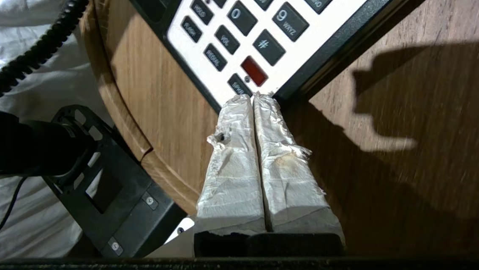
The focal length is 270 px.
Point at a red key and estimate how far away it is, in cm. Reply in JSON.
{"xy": [254, 71], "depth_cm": 13.6}
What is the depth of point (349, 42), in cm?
10.8
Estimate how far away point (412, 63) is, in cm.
13.3
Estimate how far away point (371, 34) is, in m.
0.138
